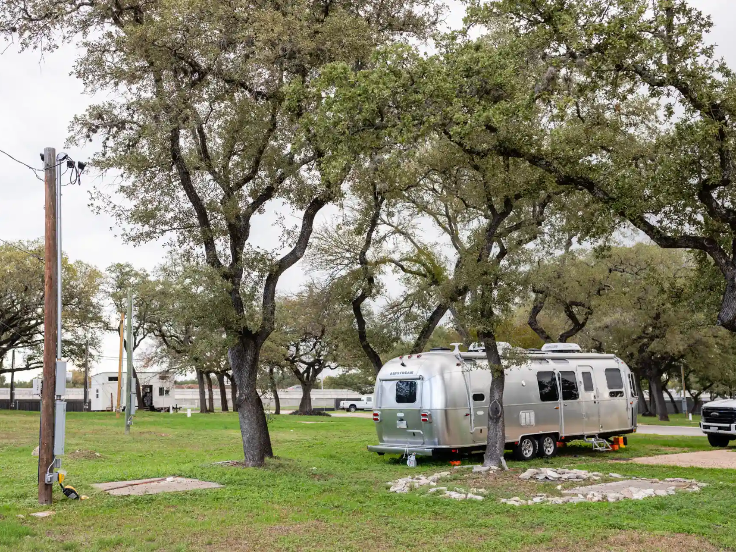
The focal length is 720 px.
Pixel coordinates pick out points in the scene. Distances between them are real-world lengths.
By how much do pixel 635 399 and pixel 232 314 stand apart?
41.2ft

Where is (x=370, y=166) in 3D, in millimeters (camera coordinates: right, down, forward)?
(50, -2179, 14230)

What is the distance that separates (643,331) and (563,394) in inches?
690

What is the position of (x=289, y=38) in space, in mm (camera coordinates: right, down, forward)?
(-1536, -4644, 13988)

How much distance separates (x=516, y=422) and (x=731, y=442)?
10.6 metres

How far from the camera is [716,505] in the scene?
33.3ft

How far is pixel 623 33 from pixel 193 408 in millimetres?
55236

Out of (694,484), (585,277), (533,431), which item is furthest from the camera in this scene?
(585,277)

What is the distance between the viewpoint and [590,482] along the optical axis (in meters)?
12.9

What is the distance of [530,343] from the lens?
117 feet

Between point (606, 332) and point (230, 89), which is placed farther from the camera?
point (606, 332)

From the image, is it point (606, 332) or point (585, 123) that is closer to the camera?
point (585, 123)

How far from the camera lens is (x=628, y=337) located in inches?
1374

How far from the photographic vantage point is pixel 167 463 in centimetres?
1707

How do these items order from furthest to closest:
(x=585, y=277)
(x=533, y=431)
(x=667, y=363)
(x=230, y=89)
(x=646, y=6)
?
(x=667, y=363), (x=585, y=277), (x=533, y=431), (x=230, y=89), (x=646, y=6)

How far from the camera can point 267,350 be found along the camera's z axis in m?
41.0

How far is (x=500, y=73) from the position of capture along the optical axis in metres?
11.2

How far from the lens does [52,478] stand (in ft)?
35.3

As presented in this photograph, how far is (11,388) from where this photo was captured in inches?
2117

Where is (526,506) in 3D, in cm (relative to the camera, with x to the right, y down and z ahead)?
(228, 332, 1037)

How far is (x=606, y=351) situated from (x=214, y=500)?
29121 mm

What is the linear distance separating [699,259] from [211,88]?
9926 mm

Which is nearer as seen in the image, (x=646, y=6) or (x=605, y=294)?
(x=646, y=6)
